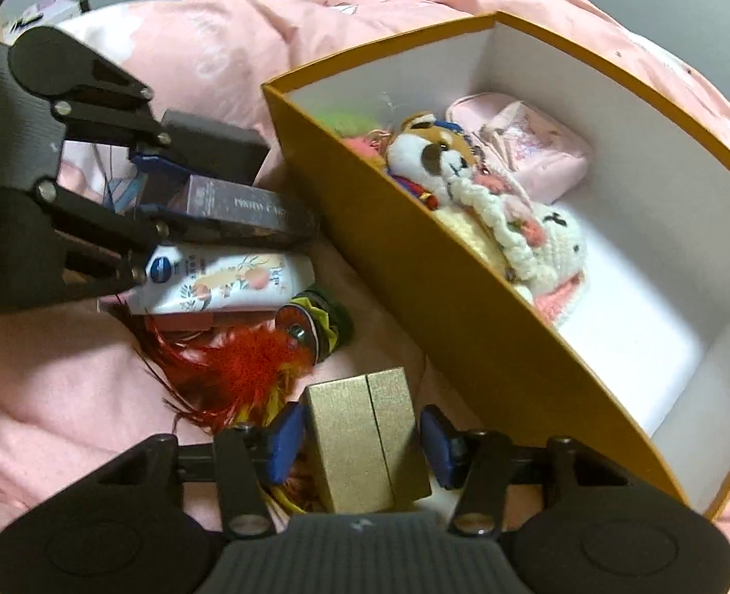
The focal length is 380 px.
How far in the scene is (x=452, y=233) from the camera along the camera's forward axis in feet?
0.421

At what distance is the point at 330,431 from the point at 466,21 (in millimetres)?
307

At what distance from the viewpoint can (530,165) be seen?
0.849 feet

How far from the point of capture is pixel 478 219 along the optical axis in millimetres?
182

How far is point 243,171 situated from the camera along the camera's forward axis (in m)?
0.242

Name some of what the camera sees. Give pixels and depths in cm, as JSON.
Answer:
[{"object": "pink pouch", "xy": [529, 136], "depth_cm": 26.9}, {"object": "grey box", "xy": [216, 141], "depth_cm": 21.4}, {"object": "lotion tube", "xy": [222, 282], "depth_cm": 21.5}, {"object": "card box", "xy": [247, 211], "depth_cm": 21.0}, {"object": "pink quilt", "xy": [37, 388], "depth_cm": 11.1}, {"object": "gold box", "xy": [365, 439], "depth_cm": 13.1}]

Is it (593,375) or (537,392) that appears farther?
(537,392)

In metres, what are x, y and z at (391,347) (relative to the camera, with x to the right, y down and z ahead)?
(0.016, 0.030, 0.228)

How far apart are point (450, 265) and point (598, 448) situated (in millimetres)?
87

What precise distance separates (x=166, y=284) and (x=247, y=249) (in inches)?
2.24

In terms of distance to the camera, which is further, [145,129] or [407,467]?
[145,129]

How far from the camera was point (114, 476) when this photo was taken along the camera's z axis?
0.064 meters

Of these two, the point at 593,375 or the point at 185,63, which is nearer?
the point at 593,375

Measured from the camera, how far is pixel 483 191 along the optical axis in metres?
0.177

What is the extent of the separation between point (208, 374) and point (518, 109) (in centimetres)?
29.9

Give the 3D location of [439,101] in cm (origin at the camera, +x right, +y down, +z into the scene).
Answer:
(6.4, -17.0, 29.8)

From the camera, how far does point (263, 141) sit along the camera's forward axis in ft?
0.789

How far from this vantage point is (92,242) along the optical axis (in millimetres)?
133
